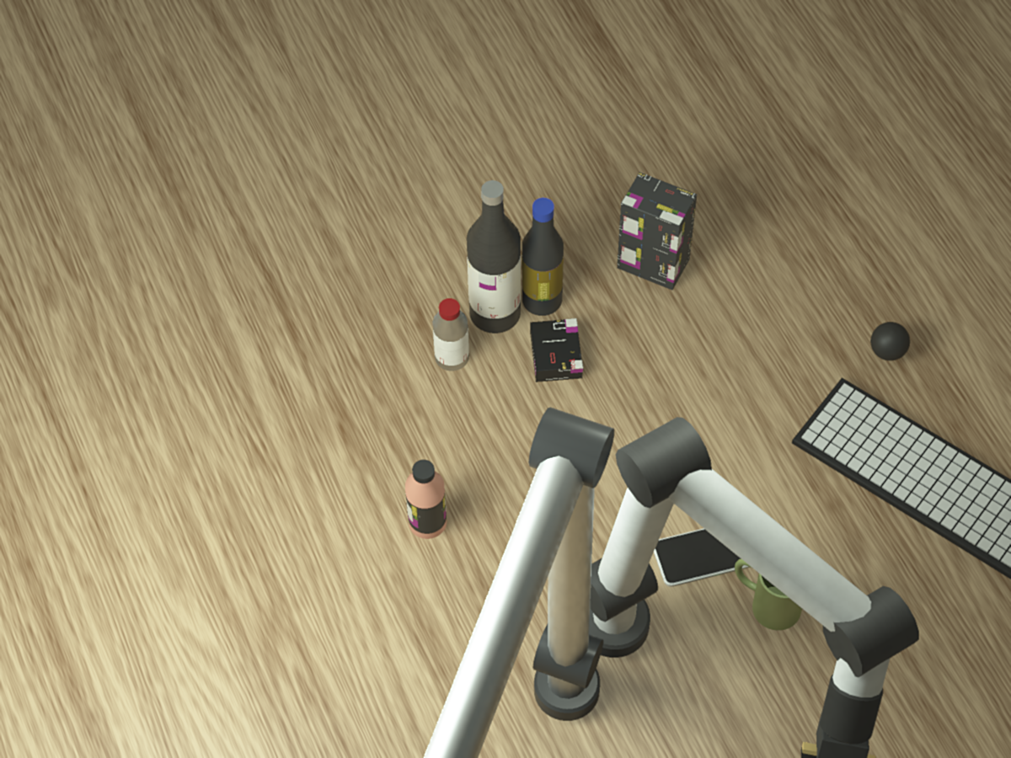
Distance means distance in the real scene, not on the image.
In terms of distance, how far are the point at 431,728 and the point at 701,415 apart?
0.607 meters

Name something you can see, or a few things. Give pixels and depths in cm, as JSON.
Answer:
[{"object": "bottle", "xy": [425, 500], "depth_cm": 285.9}, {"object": "keyboard", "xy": [913, 472], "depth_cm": 297.9}]

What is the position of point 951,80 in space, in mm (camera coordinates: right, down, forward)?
(705, -472, 3370)

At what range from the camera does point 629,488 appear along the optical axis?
2398mm

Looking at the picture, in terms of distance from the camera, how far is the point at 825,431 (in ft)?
9.891

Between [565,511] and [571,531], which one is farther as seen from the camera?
[571,531]

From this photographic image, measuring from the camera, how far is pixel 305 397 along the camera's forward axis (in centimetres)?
307.1

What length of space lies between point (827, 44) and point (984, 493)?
0.840 metres

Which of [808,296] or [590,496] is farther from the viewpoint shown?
[808,296]

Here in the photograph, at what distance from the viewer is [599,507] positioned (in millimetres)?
2973

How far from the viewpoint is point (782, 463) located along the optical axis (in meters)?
3.008

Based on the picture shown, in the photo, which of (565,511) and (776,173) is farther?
(776,173)

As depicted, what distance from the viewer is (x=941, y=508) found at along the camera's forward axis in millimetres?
2949

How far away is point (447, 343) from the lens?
302.9cm

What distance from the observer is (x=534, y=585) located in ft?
7.149

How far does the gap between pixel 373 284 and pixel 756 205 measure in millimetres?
595

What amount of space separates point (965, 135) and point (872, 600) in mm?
1149

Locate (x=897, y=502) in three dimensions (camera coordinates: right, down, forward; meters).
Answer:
(0.544, 0.171, 2.958)
